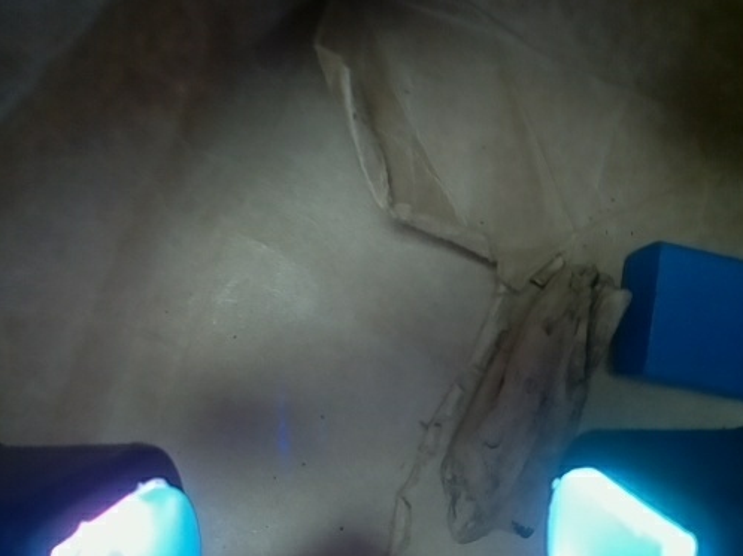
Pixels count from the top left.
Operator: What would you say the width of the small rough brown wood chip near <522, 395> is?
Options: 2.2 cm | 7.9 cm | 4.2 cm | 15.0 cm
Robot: 2.2 cm
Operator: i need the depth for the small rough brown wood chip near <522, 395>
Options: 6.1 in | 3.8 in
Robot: 3.8 in
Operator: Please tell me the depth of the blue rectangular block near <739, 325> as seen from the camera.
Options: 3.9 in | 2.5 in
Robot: 3.9 in
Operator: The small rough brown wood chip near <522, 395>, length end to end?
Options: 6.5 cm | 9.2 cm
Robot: 6.5 cm
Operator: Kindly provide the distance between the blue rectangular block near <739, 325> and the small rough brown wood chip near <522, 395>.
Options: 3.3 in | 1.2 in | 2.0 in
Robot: 2.0 in
